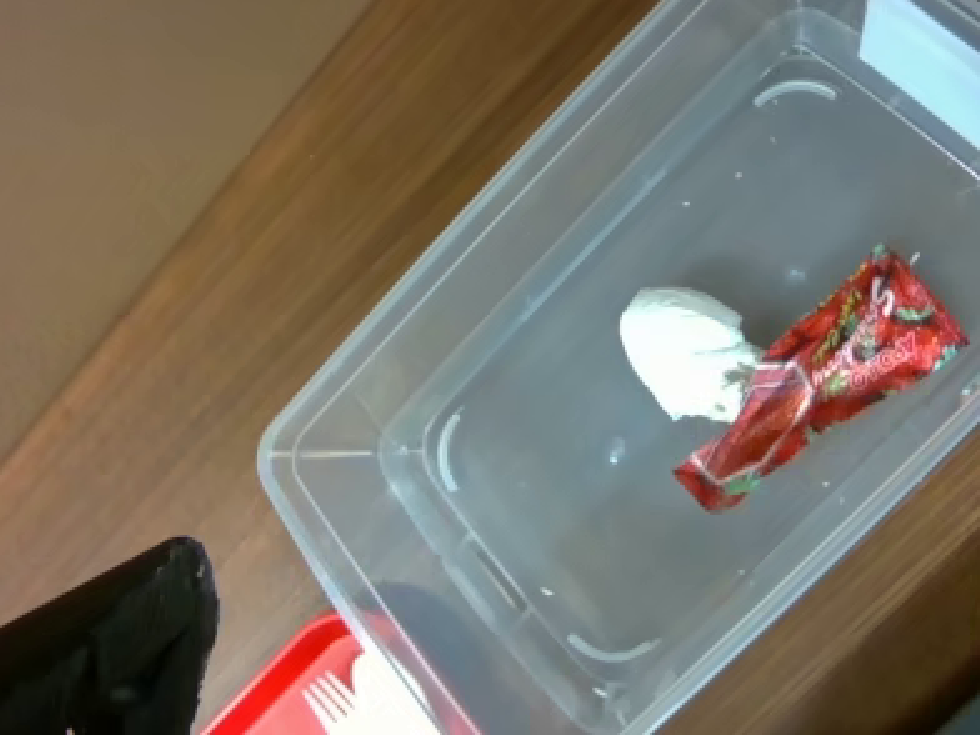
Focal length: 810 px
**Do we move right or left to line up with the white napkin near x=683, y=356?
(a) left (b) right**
b

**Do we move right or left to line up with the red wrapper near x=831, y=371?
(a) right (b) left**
a

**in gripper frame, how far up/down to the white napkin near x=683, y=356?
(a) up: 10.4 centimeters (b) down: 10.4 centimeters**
b

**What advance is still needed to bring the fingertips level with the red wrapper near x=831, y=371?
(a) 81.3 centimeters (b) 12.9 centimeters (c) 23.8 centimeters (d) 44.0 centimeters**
c

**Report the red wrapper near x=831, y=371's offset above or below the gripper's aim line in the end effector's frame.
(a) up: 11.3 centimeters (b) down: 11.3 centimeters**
b

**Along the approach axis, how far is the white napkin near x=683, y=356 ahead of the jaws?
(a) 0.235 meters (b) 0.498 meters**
a

